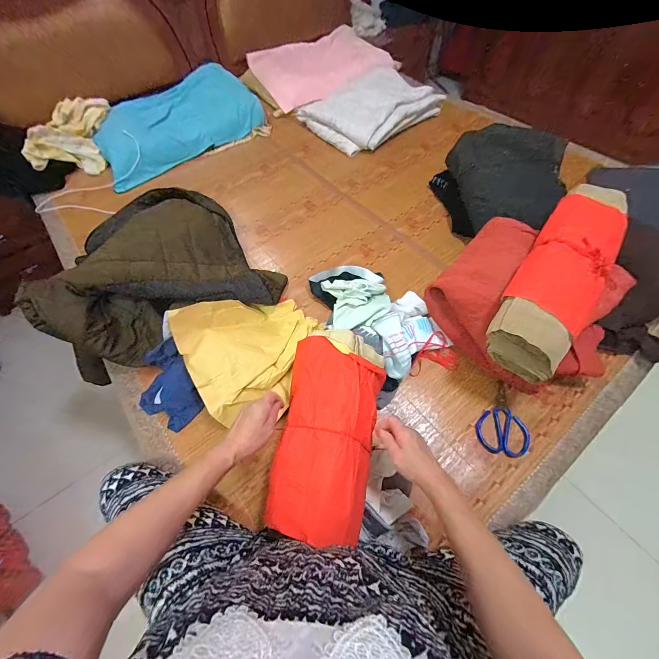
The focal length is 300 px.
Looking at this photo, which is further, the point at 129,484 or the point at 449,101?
the point at 449,101

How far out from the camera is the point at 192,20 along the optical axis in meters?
1.244

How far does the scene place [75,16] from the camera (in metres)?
1.157

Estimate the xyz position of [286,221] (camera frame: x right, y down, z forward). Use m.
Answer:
(-0.148, -0.372, 1.007)

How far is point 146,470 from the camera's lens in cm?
55.1

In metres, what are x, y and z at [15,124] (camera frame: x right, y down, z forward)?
(-1.229, -0.806, 1.143)

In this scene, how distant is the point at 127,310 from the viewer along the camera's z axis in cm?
68.8

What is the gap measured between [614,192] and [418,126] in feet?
2.584

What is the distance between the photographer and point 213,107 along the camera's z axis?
47.55 inches

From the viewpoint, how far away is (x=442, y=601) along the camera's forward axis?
0.424 meters

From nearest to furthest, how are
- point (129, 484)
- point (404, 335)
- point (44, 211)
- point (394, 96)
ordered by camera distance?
point (129, 484) < point (404, 335) < point (44, 211) < point (394, 96)

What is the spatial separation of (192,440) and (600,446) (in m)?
1.385

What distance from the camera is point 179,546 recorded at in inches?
18.35

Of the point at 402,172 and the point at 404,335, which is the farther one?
the point at 402,172

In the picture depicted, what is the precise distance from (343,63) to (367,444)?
173.3cm

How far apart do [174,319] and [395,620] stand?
618 millimetres

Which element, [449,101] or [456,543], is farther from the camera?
[449,101]

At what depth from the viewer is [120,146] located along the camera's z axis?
1071 millimetres

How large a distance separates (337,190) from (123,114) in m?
0.864

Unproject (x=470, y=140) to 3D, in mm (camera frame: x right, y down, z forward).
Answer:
(425, -570, 889)

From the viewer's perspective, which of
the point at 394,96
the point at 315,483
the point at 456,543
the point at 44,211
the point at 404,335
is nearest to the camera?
the point at 456,543

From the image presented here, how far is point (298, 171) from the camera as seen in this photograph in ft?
3.699

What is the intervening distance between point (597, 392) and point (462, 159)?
29.05 inches
